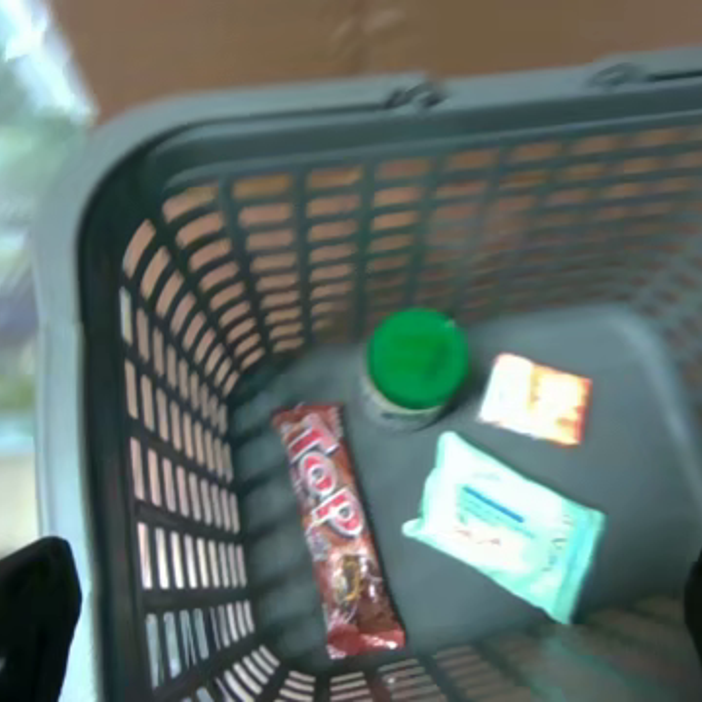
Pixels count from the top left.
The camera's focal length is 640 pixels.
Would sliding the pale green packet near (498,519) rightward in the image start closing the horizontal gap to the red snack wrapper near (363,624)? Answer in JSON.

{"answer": "no"}

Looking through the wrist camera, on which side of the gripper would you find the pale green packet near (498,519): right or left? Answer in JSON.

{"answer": "right"}

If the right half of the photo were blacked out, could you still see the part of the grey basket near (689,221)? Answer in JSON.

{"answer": "no"}

